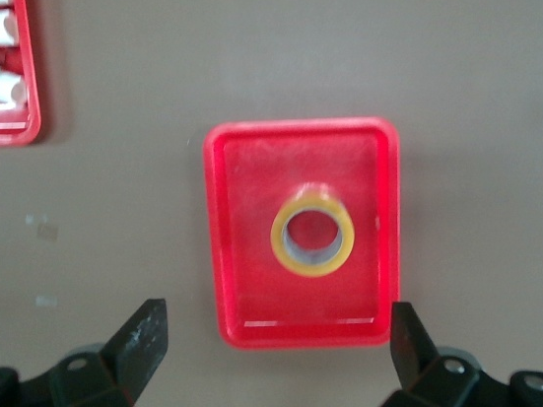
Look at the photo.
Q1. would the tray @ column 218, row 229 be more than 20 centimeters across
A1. Yep.

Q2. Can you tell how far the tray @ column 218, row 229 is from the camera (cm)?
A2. Looks like 54 centimeters.

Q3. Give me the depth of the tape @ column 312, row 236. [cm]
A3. It's about 56 centimeters away.

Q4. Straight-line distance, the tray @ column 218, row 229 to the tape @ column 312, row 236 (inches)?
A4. approx 5 inches

